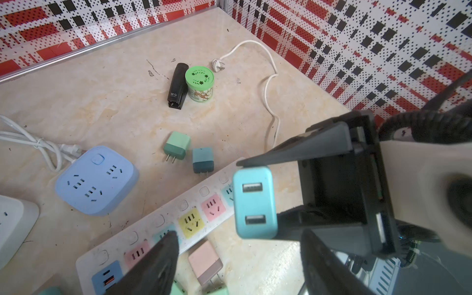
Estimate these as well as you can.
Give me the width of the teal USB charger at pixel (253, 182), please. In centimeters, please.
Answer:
roughly 2.5cm
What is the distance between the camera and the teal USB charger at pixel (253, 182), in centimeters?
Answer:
roughly 10.2cm
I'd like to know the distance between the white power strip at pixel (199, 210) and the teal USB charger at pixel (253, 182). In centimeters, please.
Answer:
roughly 22.1cm
